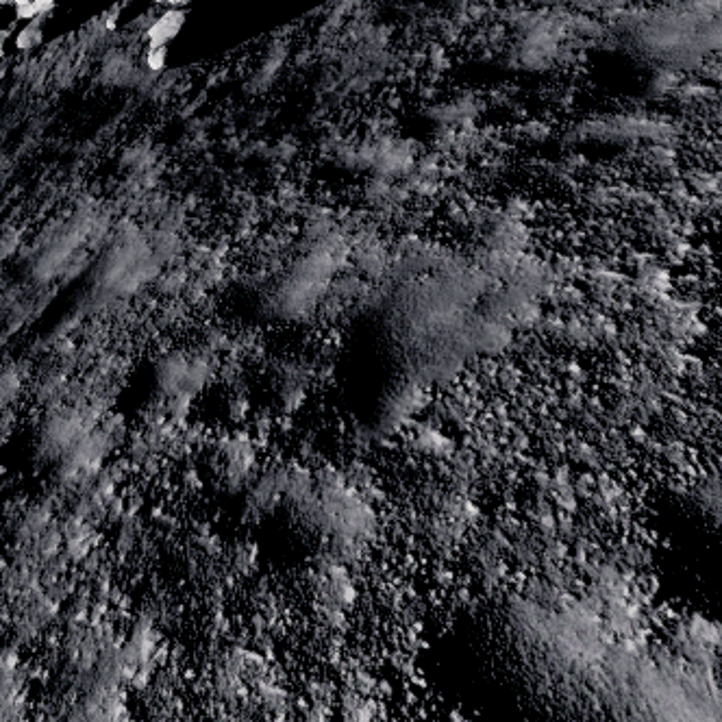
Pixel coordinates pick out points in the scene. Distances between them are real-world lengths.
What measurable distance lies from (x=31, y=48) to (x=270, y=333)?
550 inches

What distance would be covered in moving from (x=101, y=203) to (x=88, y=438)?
491 centimetres

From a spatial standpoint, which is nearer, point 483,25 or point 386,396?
point 386,396

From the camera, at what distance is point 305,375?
4.80 meters

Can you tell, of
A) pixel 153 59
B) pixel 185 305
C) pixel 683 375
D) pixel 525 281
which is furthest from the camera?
pixel 153 59

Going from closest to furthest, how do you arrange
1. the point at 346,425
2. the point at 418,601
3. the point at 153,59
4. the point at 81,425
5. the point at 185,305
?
1. the point at 418,601
2. the point at 346,425
3. the point at 81,425
4. the point at 185,305
5. the point at 153,59

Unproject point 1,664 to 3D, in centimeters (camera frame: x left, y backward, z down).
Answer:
(198, -362, 167)

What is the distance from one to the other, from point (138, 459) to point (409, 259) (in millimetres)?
2524

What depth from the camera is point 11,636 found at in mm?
3766

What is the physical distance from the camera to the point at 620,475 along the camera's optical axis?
3240 millimetres

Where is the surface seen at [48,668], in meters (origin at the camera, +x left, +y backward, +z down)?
(1.65, -3.48, 1.63)

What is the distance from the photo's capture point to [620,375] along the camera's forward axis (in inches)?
148

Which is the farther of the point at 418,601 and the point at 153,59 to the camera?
the point at 153,59

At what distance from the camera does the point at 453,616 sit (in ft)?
9.63

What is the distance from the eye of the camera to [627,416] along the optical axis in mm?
3518

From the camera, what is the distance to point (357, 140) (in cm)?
793

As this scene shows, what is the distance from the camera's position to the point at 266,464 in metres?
4.19

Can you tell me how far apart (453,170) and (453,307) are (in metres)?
2.13

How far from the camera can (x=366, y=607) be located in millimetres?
3120

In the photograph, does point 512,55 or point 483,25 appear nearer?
point 512,55

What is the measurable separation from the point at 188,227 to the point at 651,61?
188 inches

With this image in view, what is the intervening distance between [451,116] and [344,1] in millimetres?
5304

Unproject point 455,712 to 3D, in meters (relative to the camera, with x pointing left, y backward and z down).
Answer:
(-0.37, -2.59, 1.39)
